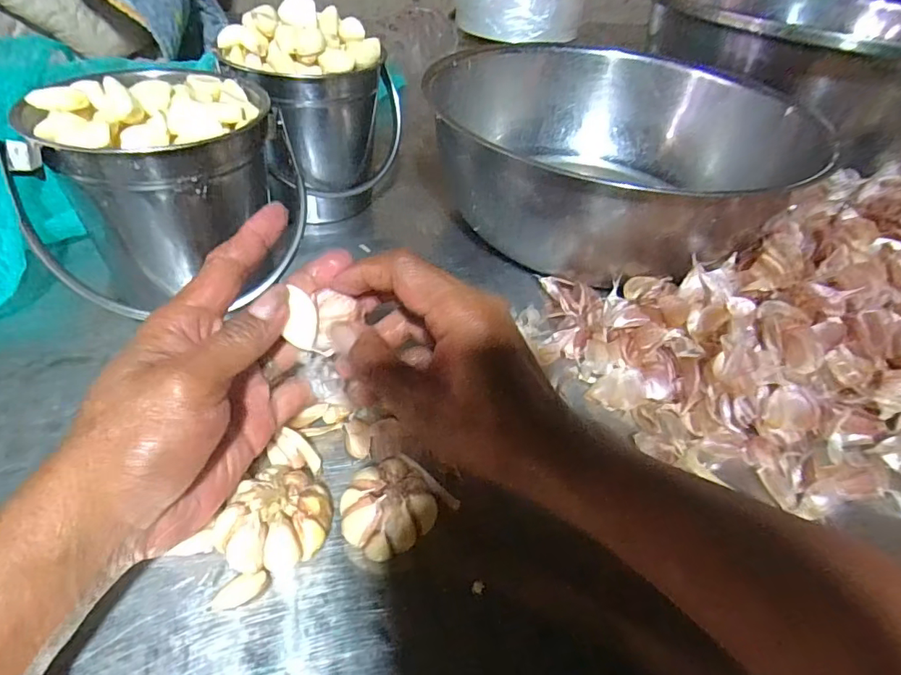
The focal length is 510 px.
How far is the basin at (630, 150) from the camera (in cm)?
48.2
